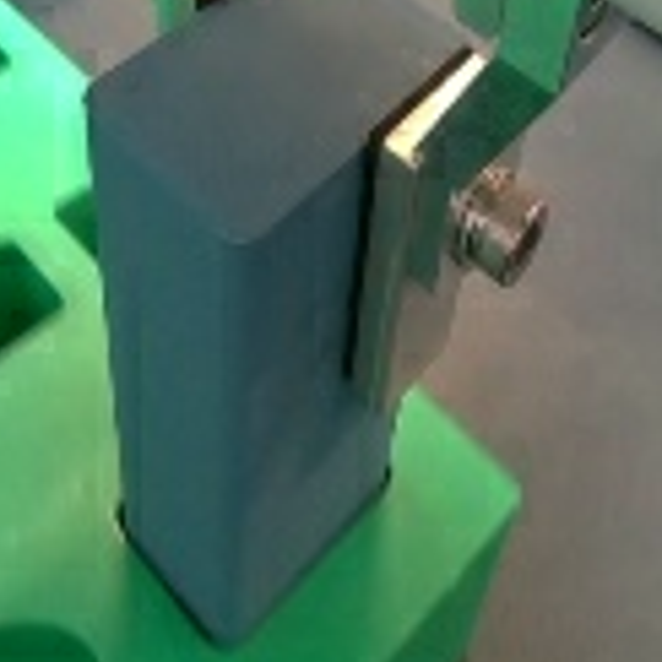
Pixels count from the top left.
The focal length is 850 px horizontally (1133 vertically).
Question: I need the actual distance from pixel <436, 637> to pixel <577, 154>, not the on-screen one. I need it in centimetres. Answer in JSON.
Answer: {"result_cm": 21}

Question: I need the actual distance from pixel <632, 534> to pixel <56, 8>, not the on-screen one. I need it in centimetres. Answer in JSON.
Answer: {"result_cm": 28}

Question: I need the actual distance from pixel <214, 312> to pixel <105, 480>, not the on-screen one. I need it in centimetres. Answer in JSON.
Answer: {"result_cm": 7}

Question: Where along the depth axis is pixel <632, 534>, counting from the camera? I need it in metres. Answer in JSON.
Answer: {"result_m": 0.24}

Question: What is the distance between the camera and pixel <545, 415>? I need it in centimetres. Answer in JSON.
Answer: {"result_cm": 26}

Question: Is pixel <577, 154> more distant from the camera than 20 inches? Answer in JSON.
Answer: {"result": false}

